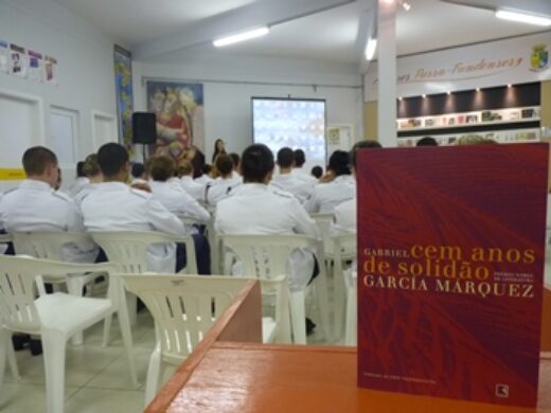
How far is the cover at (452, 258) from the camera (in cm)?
36.0
